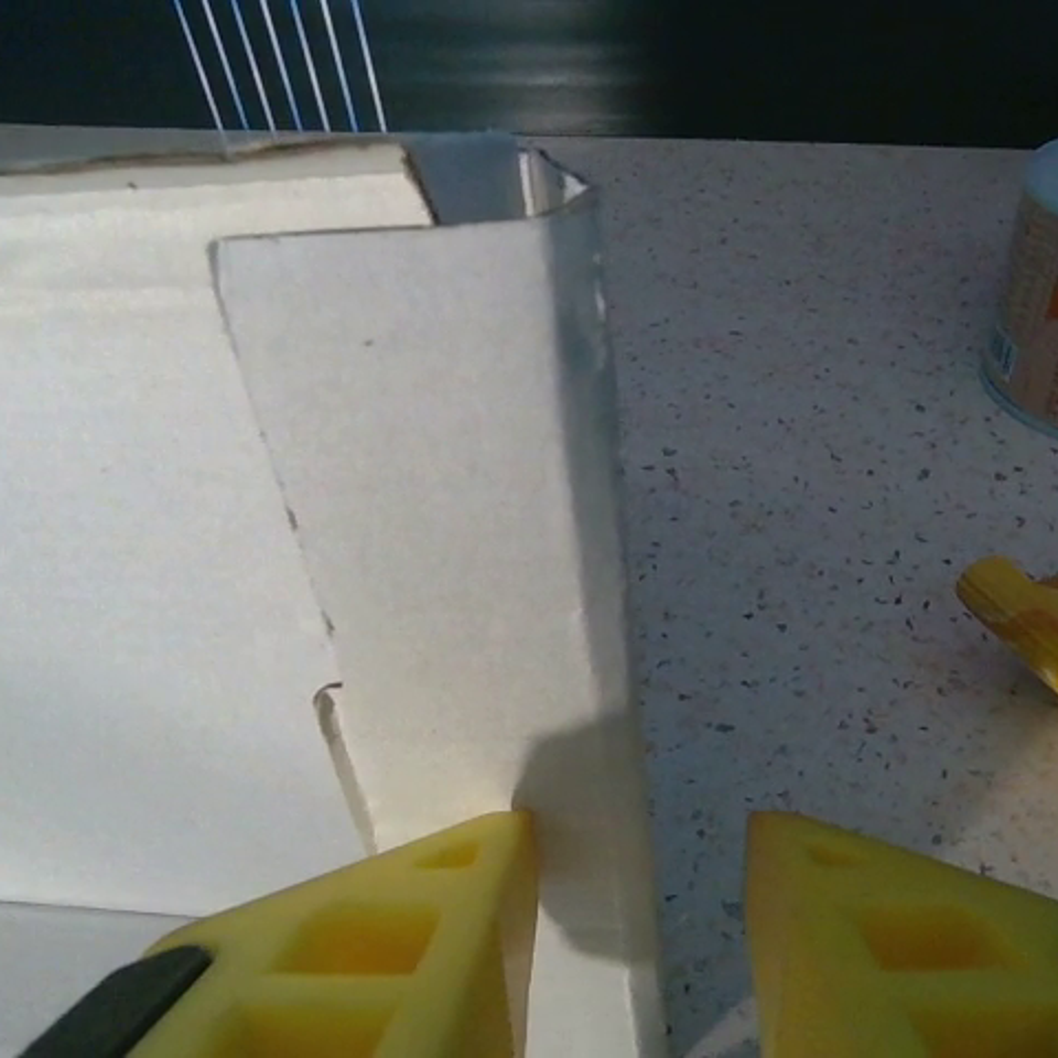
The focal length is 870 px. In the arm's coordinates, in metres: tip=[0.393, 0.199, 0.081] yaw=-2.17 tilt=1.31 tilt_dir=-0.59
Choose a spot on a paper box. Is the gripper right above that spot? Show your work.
Paper box: at (366, 651)
Where the gripper would land: (642, 880)
Offset right in the image ≈ -0.026 m
Offset up in the image ≈ 0.010 m
Image right, in the arm's axes = (cos(yaw), sin(yaw)) = (cos(-2.17), sin(-2.17)) = (-0.564, -0.826)
Image up, in the arm's axes = (-sin(yaw), cos(yaw)) = (0.826, -0.564)
Move = offset right * image right + offset up * image up = -0.026 * (-0.564, -0.826) + 0.010 * (0.826, -0.564) = (0.023, 0.016) m
Goal = tip + move = (0.393, 0.199) + (0.023, 0.016) = (0.416, 0.215) m
Distance to move = sqrt(0.023^2 + 0.016^2) = 0.028 m
Lined up (within 0.02 m)? 0.028 >= 0.02, so no
